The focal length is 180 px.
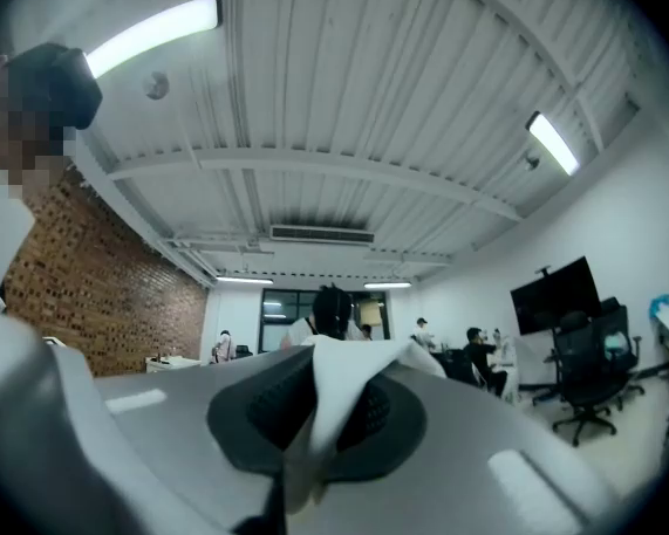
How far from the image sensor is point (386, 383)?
76 millimetres

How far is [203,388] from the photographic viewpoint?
5.1 centimetres

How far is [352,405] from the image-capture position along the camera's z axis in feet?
0.26

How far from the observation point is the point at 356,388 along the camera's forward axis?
0.08m
